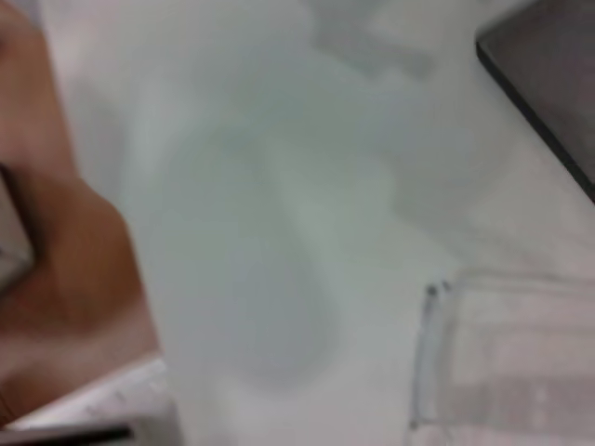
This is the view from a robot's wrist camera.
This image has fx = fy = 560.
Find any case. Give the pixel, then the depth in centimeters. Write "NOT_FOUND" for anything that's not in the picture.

(x=548, y=84), 30cm

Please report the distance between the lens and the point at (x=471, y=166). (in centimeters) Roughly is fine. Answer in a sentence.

The point at (x=471, y=166) sits 32cm from the camera.

